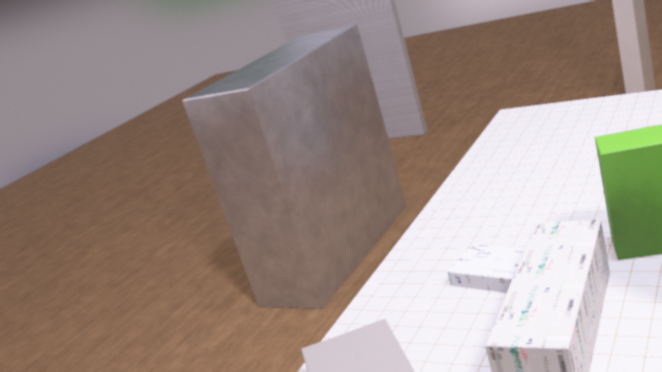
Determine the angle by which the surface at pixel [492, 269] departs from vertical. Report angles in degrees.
90°

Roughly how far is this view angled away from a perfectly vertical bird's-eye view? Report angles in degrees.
70°

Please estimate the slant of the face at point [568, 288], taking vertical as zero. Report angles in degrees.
90°

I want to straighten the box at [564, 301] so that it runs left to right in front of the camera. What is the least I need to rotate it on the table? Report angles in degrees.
64°

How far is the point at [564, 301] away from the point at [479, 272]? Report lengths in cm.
14.2 centimetres

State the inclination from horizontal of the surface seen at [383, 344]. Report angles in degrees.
0°

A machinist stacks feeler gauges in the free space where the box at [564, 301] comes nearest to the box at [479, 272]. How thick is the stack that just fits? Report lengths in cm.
0.4 centimetres

